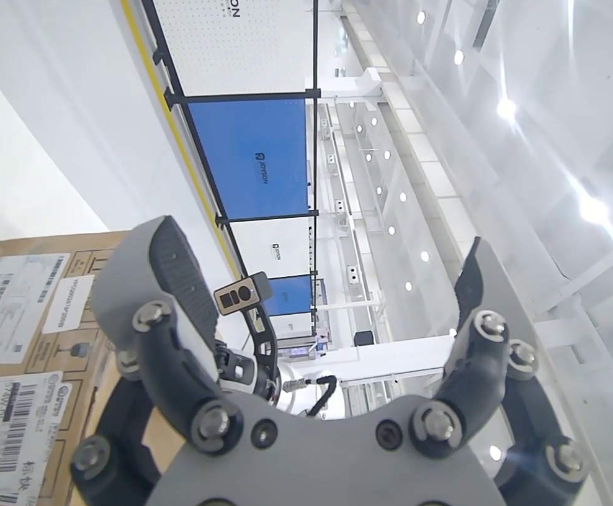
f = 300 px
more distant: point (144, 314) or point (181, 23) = point (181, 23)
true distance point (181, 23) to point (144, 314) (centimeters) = 240.9
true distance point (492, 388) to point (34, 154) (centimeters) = 49.3
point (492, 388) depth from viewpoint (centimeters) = 6.8
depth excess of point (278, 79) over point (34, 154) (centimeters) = 180.0
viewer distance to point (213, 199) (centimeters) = 323.9
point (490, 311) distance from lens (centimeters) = 8.4
